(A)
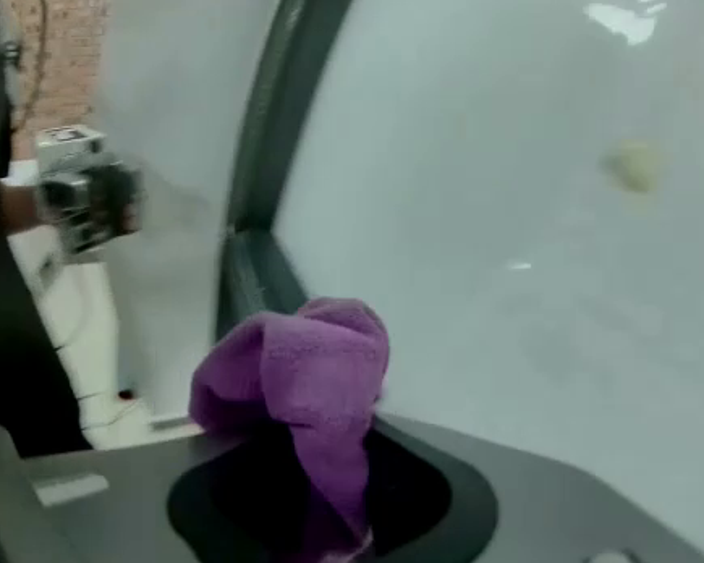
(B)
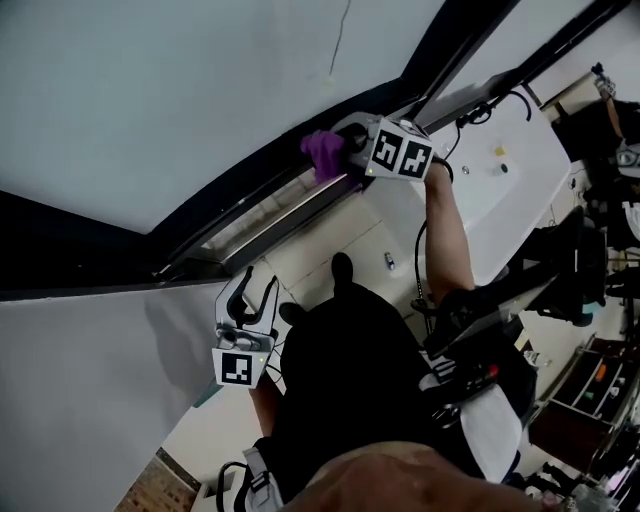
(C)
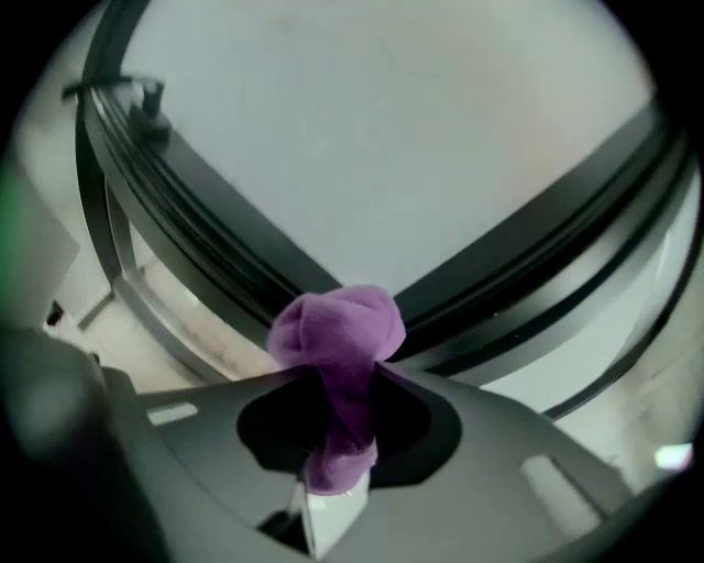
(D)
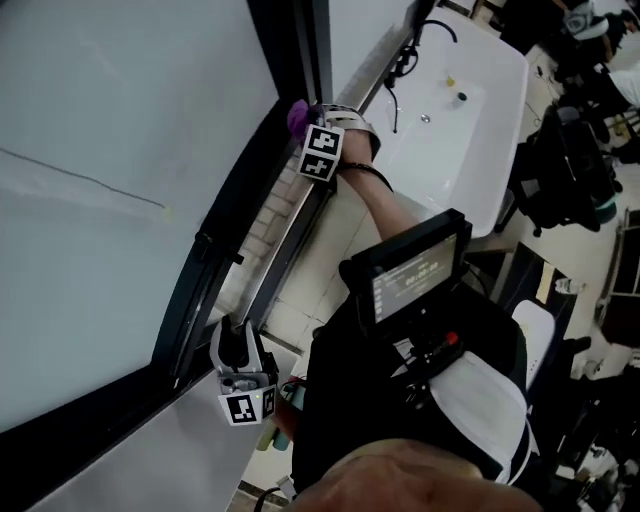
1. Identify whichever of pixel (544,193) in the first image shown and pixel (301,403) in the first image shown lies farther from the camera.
pixel (544,193) in the first image shown
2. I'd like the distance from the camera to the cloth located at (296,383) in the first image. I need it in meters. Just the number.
0.073
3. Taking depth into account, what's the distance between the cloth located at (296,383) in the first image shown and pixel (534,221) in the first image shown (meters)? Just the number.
0.207
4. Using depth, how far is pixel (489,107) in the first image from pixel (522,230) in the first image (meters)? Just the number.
0.116
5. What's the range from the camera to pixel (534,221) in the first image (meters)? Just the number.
0.170
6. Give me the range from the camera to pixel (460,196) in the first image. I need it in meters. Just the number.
0.216
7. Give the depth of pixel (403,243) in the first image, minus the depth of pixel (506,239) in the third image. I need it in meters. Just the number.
0.110
